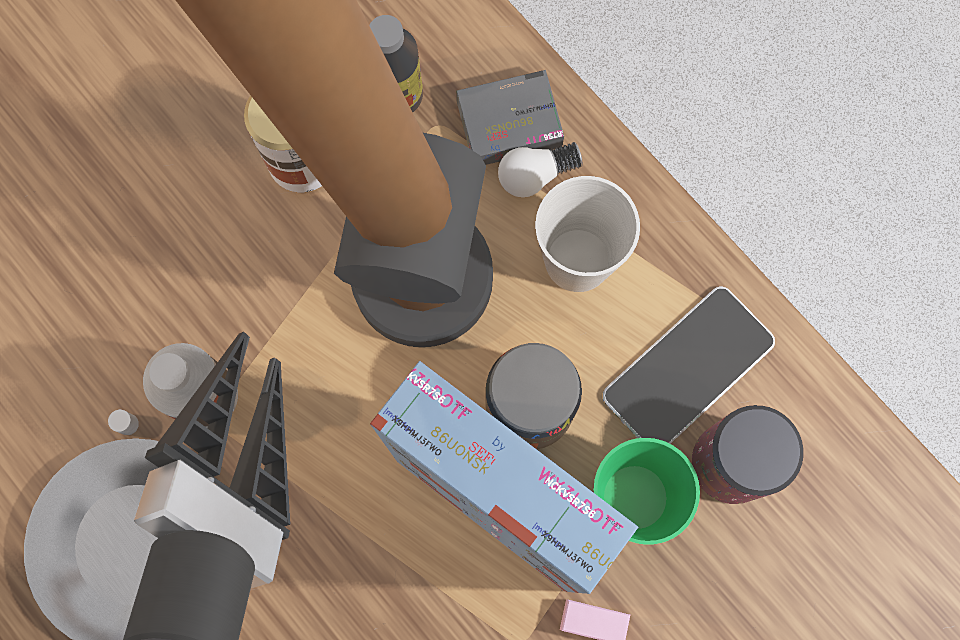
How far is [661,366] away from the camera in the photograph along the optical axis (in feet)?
3.580

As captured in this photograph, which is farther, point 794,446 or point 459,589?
point 459,589

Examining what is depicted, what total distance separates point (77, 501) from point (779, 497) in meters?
0.626

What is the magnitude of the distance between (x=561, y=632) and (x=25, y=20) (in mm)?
778

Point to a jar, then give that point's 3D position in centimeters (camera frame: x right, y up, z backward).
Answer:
[534,393], at (4.5, -6.0, -98.2)

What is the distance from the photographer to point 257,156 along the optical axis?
1.146m

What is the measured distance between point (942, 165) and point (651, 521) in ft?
3.383

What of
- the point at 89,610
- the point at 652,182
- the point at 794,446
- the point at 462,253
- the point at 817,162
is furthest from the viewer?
the point at 817,162

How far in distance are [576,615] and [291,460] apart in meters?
0.288

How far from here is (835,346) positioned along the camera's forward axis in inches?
69.71

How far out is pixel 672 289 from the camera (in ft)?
3.659

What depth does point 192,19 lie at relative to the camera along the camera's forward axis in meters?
0.562

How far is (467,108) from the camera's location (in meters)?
1.123

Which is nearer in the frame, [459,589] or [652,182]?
[459,589]

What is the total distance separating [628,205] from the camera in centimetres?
102.3

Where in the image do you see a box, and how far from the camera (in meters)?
(510, 116), 1.122 meters

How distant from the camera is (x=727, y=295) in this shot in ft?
3.626

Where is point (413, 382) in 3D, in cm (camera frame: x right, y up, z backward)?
(-4.6, -4.3, -82.9)

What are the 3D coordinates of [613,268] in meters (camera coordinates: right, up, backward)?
(0.112, 0.043, -1.006)
